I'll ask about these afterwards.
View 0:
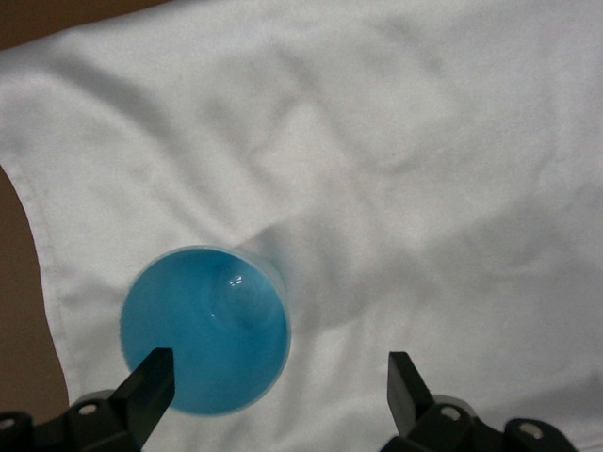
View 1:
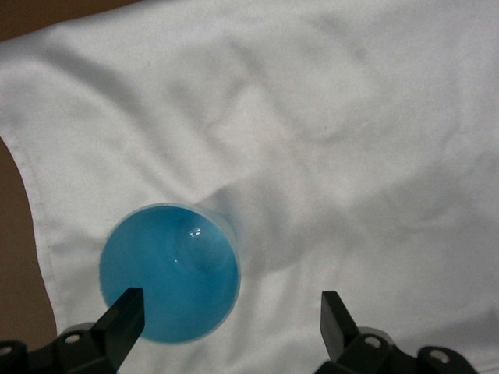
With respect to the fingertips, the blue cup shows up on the left side of the frame.
